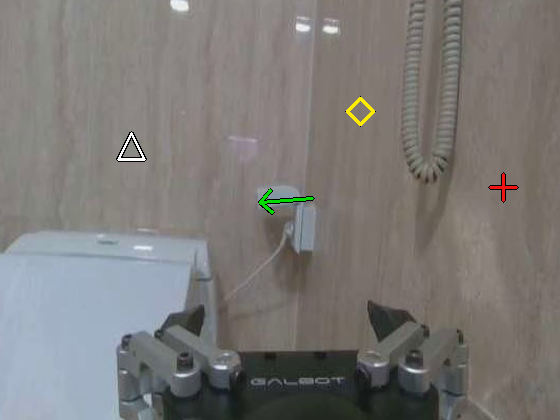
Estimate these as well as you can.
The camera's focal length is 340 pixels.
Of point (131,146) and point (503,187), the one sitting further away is point (131,146).
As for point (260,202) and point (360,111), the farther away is point (260,202).
